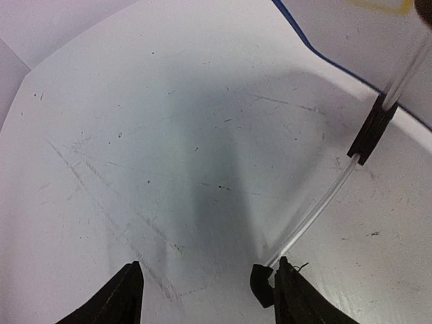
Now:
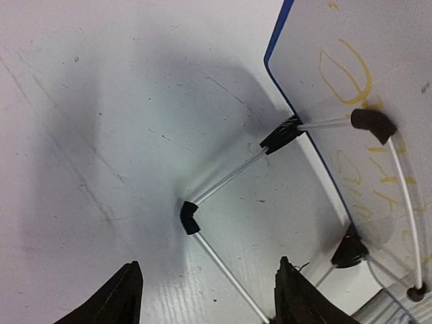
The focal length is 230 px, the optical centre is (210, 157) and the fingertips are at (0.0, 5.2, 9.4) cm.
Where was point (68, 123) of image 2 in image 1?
[119, 199]
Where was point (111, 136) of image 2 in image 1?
[162, 202]
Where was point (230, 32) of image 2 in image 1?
[270, 40]
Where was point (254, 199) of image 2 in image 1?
[363, 234]
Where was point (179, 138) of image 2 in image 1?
[241, 183]
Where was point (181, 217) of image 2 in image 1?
[251, 287]
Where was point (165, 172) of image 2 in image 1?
[229, 230]
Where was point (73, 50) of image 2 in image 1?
[116, 128]
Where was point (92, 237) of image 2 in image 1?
[156, 316]
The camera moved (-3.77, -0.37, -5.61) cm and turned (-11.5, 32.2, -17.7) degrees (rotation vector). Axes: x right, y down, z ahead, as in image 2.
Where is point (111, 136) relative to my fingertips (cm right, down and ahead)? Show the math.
Same point in image 1: (162, 202)
Lens distortion: small
Without the rotation = (162, 202) rotated by (11.5, -32.2, 17.7) degrees = (-17, 115)
Shift in x = -17 − 111 = -128 px
Pixels from centre = -17 − 210 = -227 px
Depth = (focal length × move right − pixels from centre × move ahead) / shift = (230 × (-3.77) − (-227) × (-5.61)) / (-128) = (-867.1 − 1273.47) / (-128) = -2140.57 / (-128) = 16.7 cm
Right of the camera ≈ -7.6 cm
Down from the camera ≈ -1.7 cm
From the fingertips = (right, down, depth) − fingertips = (-7.6, -1.7, 16.7) − (0.0, 5.2, 9.4) = (-7.6, -6.9, 7.3) cm
Between the fingers? no
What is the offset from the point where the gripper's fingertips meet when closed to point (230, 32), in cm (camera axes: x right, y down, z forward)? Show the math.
Same point in image 1: (270, 40)
Lens distortion: too large to triangulate
Depth ≈ 25.5 cm
Right of the camera ≈ 2.5 cm
Down from the camera ≈ -15.4 cm
From the fingertips = (right, down, depth) − fingertips = (2.5, -15.4, 25.5) − (0.0, 5.2, 9.4) = (2.5, -20.6, 16.1) cm
Between the fingers? no
